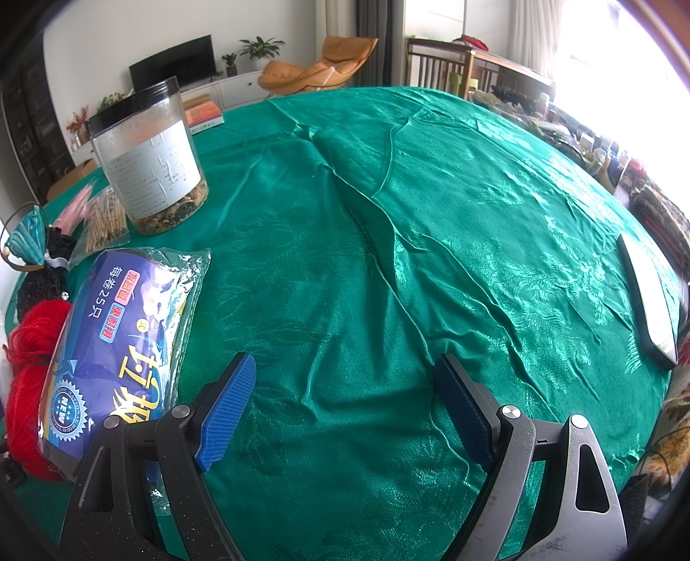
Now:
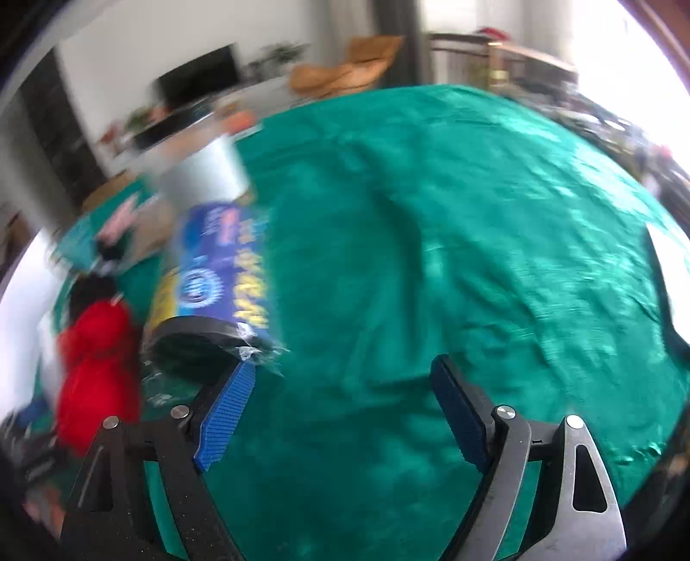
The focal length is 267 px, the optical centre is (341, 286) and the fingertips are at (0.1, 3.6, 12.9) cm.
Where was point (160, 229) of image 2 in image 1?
[113, 221]
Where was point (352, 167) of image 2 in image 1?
[315, 162]
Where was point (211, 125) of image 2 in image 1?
[168, 110]
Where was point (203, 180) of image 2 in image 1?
[155, 169]
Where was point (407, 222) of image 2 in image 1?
[371, 221]
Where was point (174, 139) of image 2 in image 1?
[129, 124]
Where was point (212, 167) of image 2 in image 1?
[165, 155]
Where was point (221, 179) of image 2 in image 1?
[174, 169]
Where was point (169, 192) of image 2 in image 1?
[119, 180]
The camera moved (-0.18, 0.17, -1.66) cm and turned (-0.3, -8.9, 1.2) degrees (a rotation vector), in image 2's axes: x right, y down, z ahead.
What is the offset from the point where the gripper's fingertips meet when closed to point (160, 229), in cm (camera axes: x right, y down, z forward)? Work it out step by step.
Same point in image 1: (113, 221)
Lens distortion: too large to triangulate
Depth ~ 22.3 cm
Right of the camera ~ -18.6 cm
Down from the camera ~ -5.8 cm
From the fingertips = (right, down, depth) - fingertips = (-18.6, -5.8, 22.3) - (0.1, 3.6, 12.9) = (-18.7, -9.4, 9.4) cm
Would closing now pinch that exact spot? no
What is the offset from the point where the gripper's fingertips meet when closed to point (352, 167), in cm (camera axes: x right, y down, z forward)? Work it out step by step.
Same point in image 1: (315, 162)
Lens distortion: small
Without the rotation = (315, 162) rotated by (0.3, 8.9, -1.2) degrees = (354, 161)
Parallax in y = 161 - 167 = -6 px, too small to triangulate
Depth ~ 24.1 cm
Right of the camera ~ 1.0 cm
Down from the camera ~ -11.5 cm
From the fingertips = (right, down, depth) - fingertips = (1.0, -11.5, 24.1) - (0.1, 3.6, 12.9) = (0.9, -15.1, 11.2) cm
Would closing now pinch that exact spot? no
